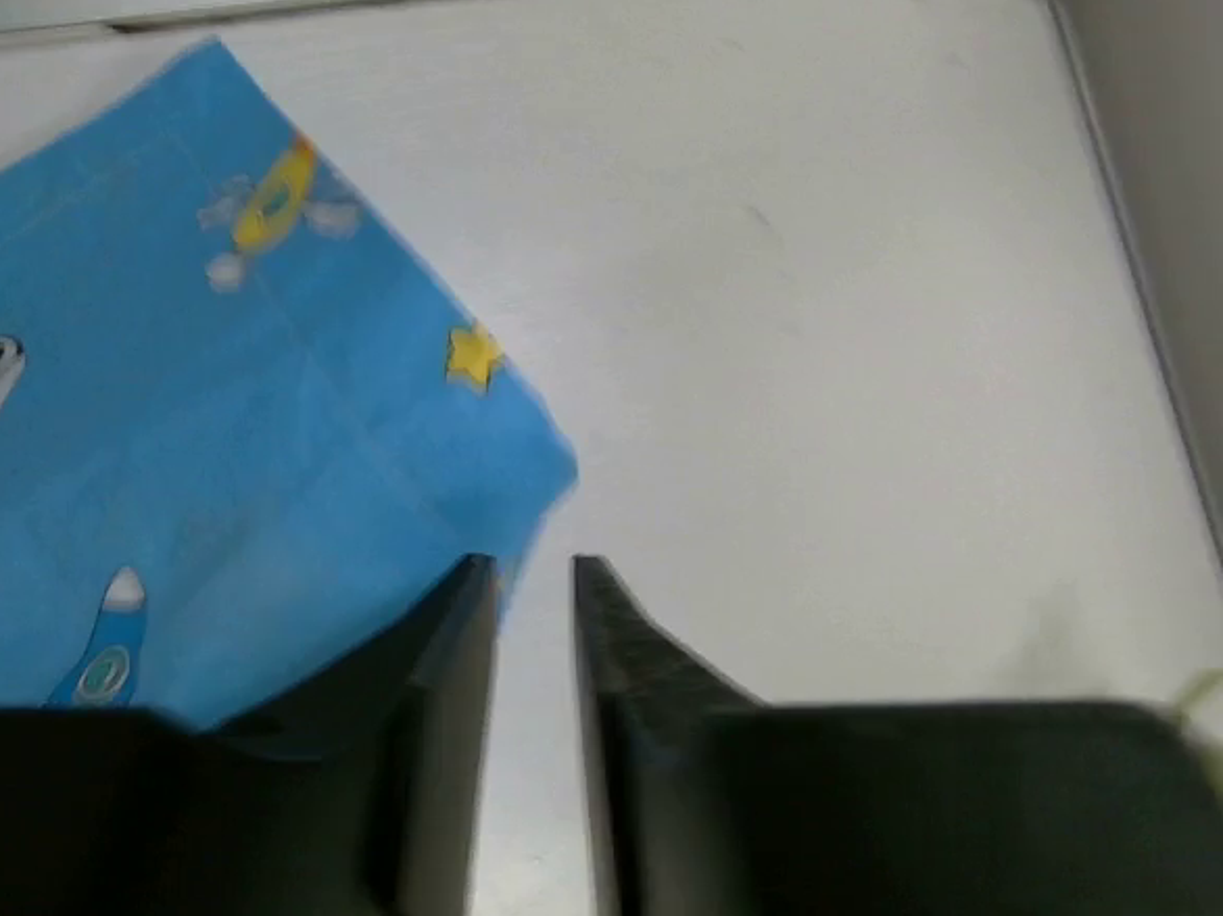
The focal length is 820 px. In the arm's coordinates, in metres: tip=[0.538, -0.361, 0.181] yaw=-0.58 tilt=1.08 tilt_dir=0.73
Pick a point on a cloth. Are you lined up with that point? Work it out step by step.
Cloth: at (201, 424)
Where the gripper would land if lowered vertically: (361, 579)
Error right in the image ≈ -0.054 m
Error up in the image ≈ 0.051 m
Image right, in the arm's axes = (cos(yaw), sin(yaw)) = (cos(-0.58), sin(-0.58)) = (0.836, -0.548)
Image up, in the arm's axes = (-sin(yaw), cos(yaw)) = (0.548, 0.836)
Move = error right · image right + error up · image up = -0.054 · (0.836, -0.548) + 0.051 · (0.548, 0.836) = (-0.017, 0.072) m
New position = tip + move = (0.538, -0.361) + (-0.017, 0.072) = (0.521, -0.289) m
Distance to move = √((-0.017)² + 0.072²) = 0.074 m
Lined up (within 0.02 m)? 0.074 ≥ 0.02, so no
